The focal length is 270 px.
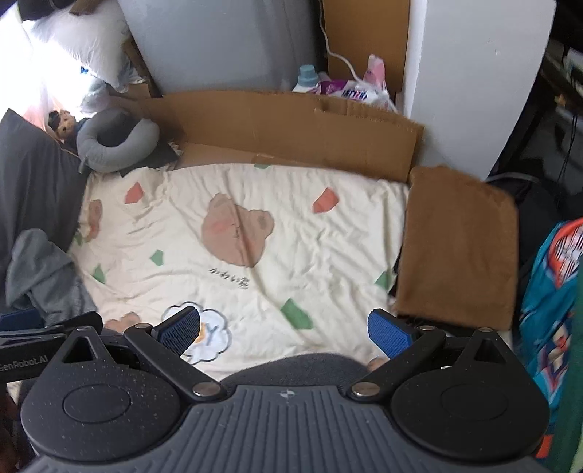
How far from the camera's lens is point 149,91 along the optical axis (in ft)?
2.264

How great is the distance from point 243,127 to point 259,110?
97mm

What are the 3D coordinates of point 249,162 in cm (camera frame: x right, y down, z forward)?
(-11.6, -24.9, 79.0)

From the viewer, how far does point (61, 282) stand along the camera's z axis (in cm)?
59.5

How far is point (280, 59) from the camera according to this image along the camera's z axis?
1.969 ft

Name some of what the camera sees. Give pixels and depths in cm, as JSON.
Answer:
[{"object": "laundry detergent bottle", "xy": [306, 78], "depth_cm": 62.1}, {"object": "brown folded cloth", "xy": [459, 247], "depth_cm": 46.1}]

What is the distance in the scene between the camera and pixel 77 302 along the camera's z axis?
601 millimetres

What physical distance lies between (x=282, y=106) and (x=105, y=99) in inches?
25.76

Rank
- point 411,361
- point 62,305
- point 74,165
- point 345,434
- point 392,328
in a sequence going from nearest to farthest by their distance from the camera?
point 345,434 < point 411,361 < point 392,328 < point 62,305 < point 74,165

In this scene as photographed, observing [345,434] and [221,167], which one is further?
[221,167]

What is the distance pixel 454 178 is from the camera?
0.519m

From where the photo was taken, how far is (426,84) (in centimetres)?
41.4

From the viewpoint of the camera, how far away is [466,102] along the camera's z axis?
0.401 m

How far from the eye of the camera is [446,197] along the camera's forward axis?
1.652ft

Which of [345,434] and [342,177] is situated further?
[342,177]

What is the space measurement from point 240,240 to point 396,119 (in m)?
0.460

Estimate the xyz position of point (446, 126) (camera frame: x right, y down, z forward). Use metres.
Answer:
(0.346, -0.259, 0.476)

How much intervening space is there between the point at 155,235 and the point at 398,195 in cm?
64.9
